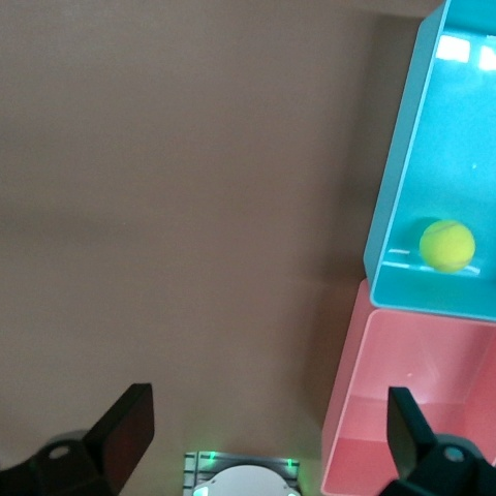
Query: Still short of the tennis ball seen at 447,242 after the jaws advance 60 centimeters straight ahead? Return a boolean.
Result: false
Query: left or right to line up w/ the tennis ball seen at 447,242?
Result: right
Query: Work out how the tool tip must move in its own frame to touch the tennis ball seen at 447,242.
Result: right: 19.1 centimeters; up: 3.2 centimeters; forward: 31.8 centimeters
